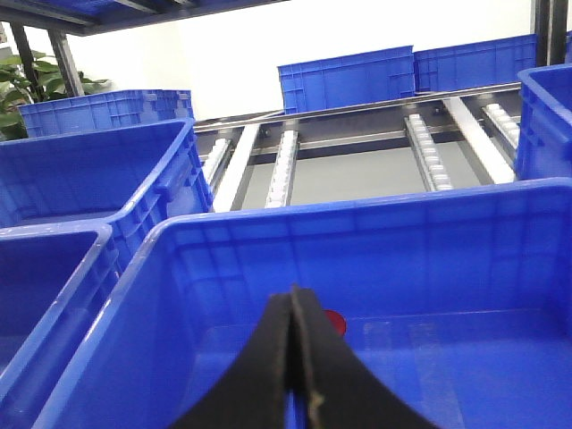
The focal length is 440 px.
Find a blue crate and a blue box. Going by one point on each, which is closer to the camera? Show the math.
Blue crate: at (380, 75), depth ≈ 142.1 cm
Blue box: at (58, 270), depth ≈ 52.6 cm
Comparison: 52.6 < 142.1
Closer: blue box
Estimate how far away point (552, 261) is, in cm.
45.6
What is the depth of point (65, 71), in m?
2.029
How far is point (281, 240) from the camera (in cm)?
47.2
